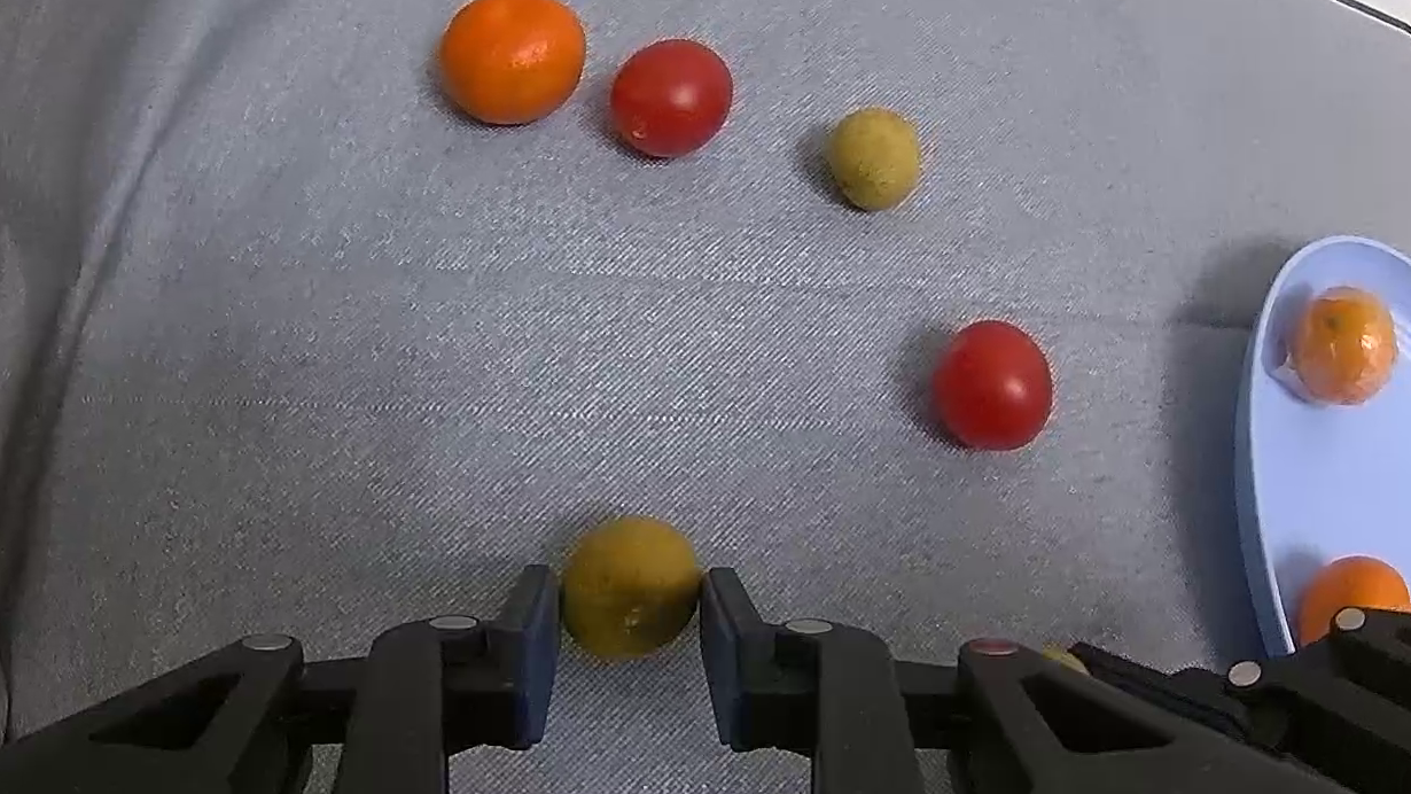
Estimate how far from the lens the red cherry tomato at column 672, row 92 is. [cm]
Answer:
21.0 centimetres or so.
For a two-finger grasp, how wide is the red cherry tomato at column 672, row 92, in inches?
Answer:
My estimate is 1.2 inches.
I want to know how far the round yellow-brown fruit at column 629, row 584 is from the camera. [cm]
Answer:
Roughly 15.8 centimetres from the viewpoint.
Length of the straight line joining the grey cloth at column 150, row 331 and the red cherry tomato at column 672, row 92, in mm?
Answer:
Roughly 149 millimetres in a straight line.
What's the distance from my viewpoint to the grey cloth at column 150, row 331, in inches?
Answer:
Its depth is about 7.7 inches.
